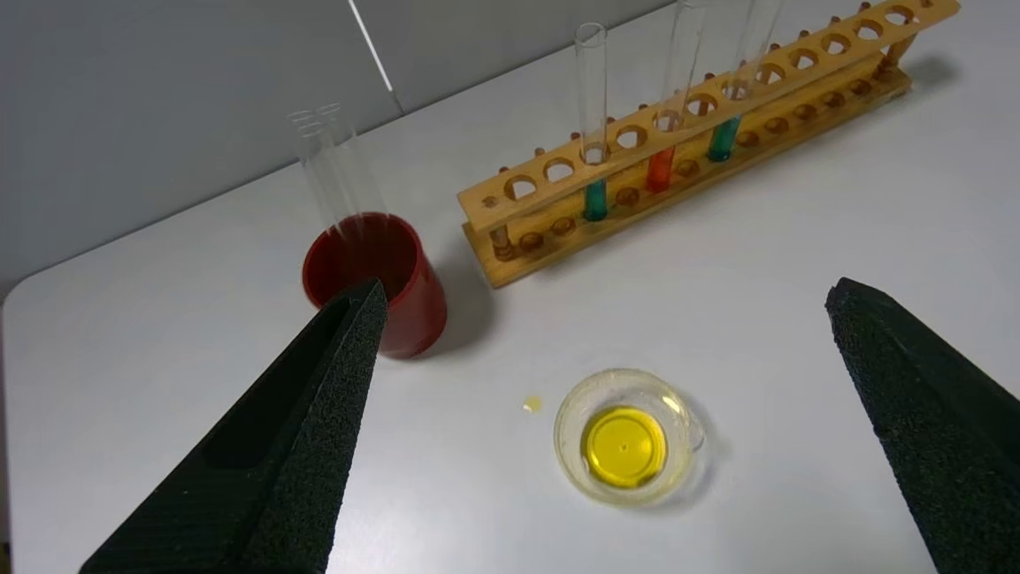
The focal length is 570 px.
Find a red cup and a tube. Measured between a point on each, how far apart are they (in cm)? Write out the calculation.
Red cup: at (371, 250), depth ≈ 41.0 cm
Tube: at (748, 69), depth ≈ 40.4 cm
Offset in the image plane ≈ 29.9 cm
Depth offset = 41.0 − 40.4 = 0.6 cm
Distance = √(offset in the image plane² + depth offset²) = √(29.9² + 0.6²) = 29.9 cm
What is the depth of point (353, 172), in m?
0.520
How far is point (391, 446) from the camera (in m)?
0.417
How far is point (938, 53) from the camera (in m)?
0.530
